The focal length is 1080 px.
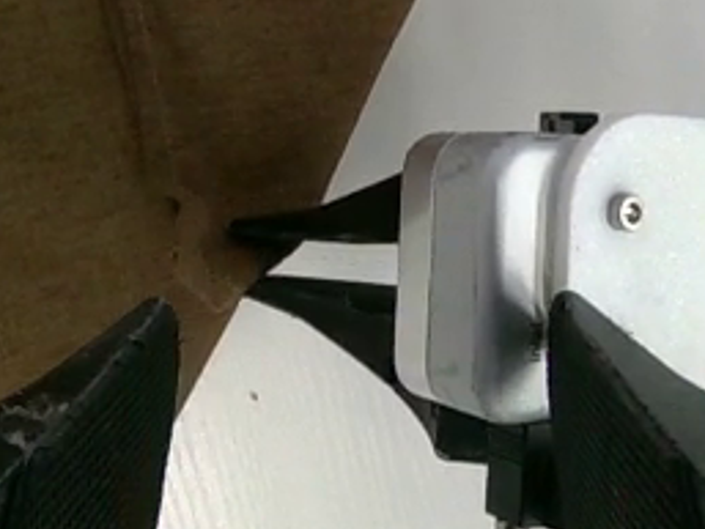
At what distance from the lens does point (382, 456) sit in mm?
397

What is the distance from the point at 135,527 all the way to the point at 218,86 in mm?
232

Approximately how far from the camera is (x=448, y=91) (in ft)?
1.295

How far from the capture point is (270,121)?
0.350 meters

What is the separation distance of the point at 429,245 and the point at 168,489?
8.23 inches

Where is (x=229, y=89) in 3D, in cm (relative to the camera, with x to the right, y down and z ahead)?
(-4.0, -5.6, 34.2)

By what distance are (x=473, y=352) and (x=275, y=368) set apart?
0.708ft

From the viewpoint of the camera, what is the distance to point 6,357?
31.5 centimetres

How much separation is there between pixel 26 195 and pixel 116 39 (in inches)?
2.16

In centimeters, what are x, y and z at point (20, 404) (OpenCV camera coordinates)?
(-3.2, 1.3, 10.5)

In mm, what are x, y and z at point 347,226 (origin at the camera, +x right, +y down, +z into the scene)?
(-1, -10, 270)

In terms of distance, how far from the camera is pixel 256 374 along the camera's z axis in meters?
0.367

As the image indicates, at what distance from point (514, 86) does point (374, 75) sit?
0.068 m

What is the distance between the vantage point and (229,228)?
330 millimetres

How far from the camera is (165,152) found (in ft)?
1.088

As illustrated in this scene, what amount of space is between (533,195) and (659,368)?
51mm

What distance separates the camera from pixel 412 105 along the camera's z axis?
15.24 inches

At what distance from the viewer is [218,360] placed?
358 millimetres
